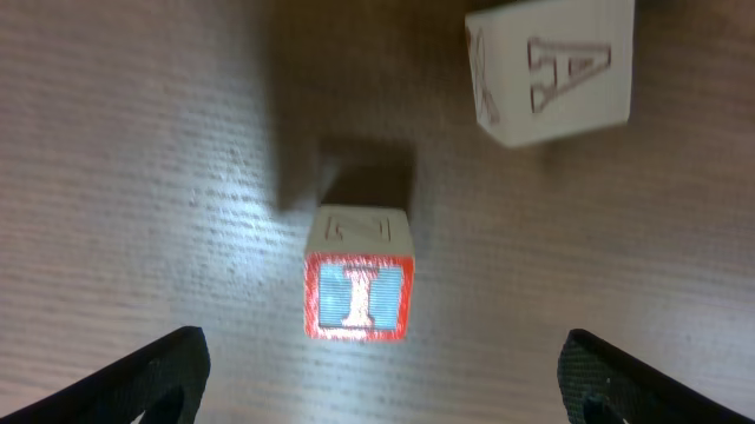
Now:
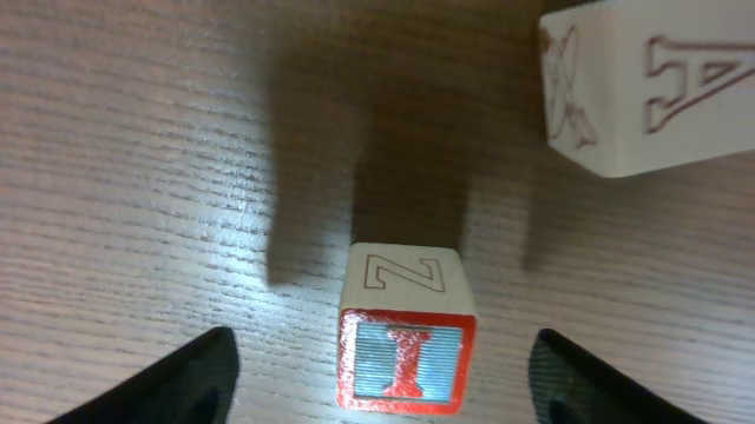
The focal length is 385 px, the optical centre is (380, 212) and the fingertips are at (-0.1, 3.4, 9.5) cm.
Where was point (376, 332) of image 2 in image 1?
[336, 273]
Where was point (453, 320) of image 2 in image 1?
[396, 262]
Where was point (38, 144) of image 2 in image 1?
[43, 123]
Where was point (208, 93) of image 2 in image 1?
[193, 79]
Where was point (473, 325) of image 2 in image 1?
[412, 266]
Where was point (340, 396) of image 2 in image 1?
[308, 326]
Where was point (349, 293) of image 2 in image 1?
[314, 245]
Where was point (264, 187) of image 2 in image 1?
[243, 160]
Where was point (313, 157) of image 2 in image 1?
[286, 134]
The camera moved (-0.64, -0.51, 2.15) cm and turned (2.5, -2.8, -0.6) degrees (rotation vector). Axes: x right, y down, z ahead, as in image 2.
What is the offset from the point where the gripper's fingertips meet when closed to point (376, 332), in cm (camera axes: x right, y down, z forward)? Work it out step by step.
In image 1: (336, 273)
Lens distortion: small
With the camera's turn undone = (336, 273) rotated by (-2.5, 2.8, 0.6) degrees = (354, 290)
Disparity in y = 290 - 332 = -42 px
Pixels from centre = 290 - 212 = 78 px
Depth = (focal length * move down - pixels from centre * move ahead) / disparity = (385 * (-0.51) - 78 * 2.15) / (-42) = (-196.35 - 167.7) / (-42) = -364.05 / (-42) = 8.7 cm
Right of the camera = (x - centre x) * depth / focal length = (376 - 380) * 8.7 / 385 = -0.1 cm
Down from the camera = (y - centre y) * depth / focal length = (332 - 212) * 8.7 / 385 = 2.7 cm
Offset = (right, down, depth) - fingertips = (-0.1, 2.7, 8.7) - (-0.1, 3.4, 9.5) = (0.0, -0.7, -0.8) cm
Between the fingers? yes
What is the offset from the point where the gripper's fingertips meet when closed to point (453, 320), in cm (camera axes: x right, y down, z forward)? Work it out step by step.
In image 1: (396, 262)
Lens distortion: small
With the camera's turn undone = (396, 262) rotated by (-2.5, 2.8, 0.6) degrees = (414, 280)
Disparity in y = 280 - 320 = -40 px
Pixels from centre = 280 - 212 = 68 px
Depth = (focal length * move down - pixels from centre * move ahead) / disparity = (385 * (-0.51) - 68 * 2.15) / (-40) = (-196.35 - 146.2) / (-40) = -342.55 / (-40) = 8.6 cm
Right of the camera = (x - centre x) * depth / focal length = (453 - 380) * 8.6 / 385 = 1.6 cm
Down from the camera = (y - centre y) * depth / focal length = (320 - 212) * 8.6 / 385 = 2.4 cm
Offset = (right, down, depth) - fingertips = (1.6, 2.4, 8.6) - (-0.1, 3.4, 9.5) = (1.7, -1.0, -0.9) cm
Between the fingers? maybe
